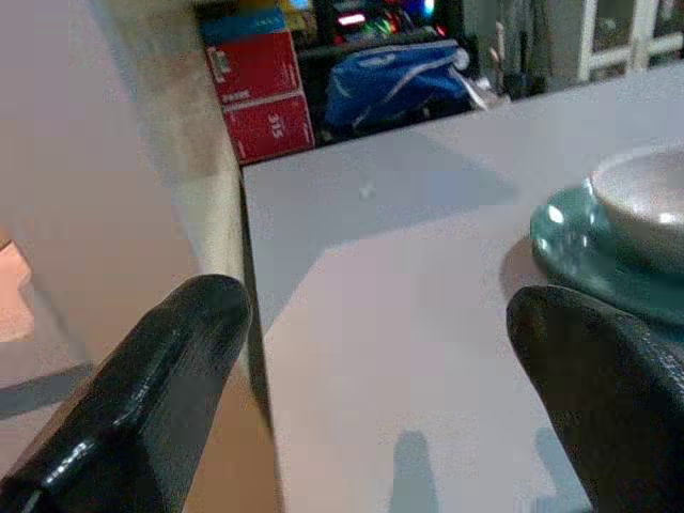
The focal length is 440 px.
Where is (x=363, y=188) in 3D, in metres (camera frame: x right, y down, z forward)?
(0.023, -0.083, 0.545)

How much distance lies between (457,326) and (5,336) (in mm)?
266

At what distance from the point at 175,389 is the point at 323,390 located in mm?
209

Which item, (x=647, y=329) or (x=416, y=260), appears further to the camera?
(x=416, y=260)

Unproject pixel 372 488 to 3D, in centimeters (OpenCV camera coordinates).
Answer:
(1.3, 11.3, 20.9)

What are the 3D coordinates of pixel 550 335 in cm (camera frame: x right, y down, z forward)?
(4.2, 1.6, 8.8)

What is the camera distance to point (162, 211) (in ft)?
0.699

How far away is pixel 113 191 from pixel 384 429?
18.2 centimetres

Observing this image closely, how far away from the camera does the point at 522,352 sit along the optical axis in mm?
102

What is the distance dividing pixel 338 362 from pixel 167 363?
228 millimetres

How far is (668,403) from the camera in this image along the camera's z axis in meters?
0.061

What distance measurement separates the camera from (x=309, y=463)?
0.226 metres

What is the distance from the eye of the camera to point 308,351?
0.989 feet

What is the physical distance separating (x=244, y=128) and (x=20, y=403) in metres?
0.603

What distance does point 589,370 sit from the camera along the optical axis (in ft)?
0.256

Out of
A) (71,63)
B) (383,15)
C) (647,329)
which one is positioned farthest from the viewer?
(383,15)

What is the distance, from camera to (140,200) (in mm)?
208

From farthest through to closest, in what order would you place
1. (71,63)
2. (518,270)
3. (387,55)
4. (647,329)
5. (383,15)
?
(383,15) > (387,55) > (518,270) > (71,63) > (647,329)

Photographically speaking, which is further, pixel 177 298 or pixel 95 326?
pixel 95 326

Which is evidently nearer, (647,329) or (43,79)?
(647,329)

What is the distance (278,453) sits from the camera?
0.234 m

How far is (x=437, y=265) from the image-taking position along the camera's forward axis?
14.21 inches

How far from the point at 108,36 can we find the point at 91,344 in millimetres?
156
